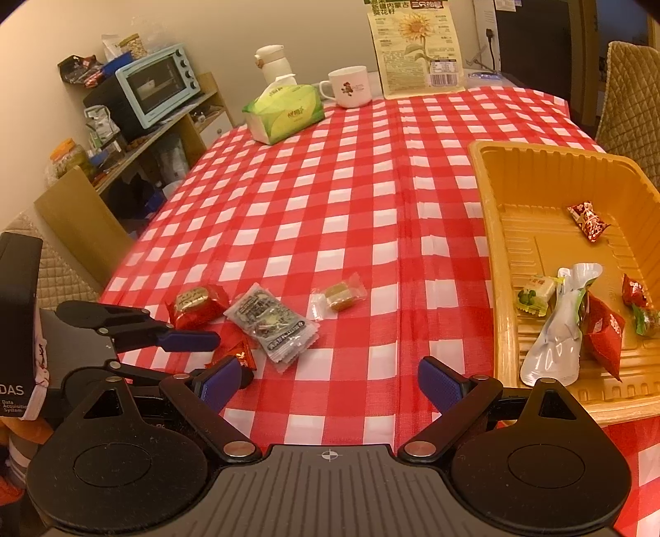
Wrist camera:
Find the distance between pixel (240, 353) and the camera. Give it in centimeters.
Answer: approximately 24.6 cm
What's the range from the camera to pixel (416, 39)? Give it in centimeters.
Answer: approximately 49.8 cm
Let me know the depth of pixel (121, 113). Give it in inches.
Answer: approximately 34.0 in
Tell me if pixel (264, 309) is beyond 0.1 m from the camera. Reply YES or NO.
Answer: YES
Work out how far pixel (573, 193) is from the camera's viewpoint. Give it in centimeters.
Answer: approximately 24.9 cm
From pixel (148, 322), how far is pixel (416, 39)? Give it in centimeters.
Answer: approximately 71.7 cm
